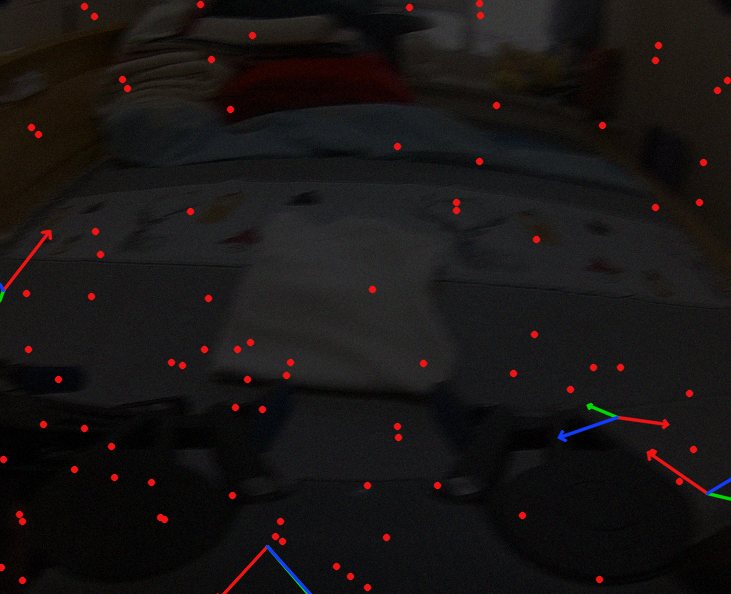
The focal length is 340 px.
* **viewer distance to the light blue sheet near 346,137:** 78 cm.
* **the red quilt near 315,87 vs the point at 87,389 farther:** The red quilt near 315,87.
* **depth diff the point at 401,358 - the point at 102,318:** -7 cm.
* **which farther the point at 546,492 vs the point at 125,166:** The point at 125,166.
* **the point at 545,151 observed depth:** 87 cm.
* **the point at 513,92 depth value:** 109 cm.
